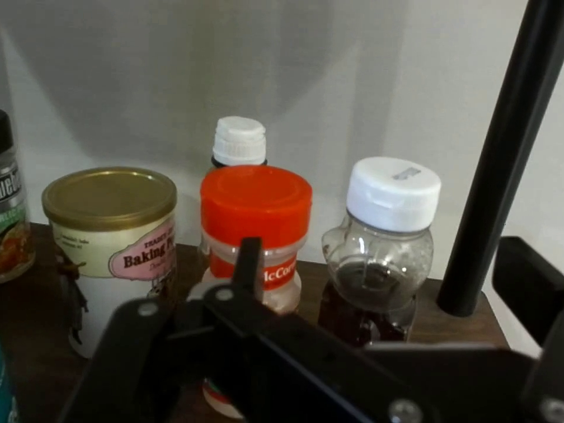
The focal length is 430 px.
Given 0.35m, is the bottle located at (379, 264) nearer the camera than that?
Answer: yes
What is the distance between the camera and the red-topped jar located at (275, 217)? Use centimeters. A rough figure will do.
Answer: about 18cm
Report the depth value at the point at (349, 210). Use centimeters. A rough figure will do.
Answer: about 19cm
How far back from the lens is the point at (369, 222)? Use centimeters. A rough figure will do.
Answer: about 18cm
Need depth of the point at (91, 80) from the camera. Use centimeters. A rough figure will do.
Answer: about 45cm
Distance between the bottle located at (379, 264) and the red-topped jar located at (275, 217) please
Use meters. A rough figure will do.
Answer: about 0.05m
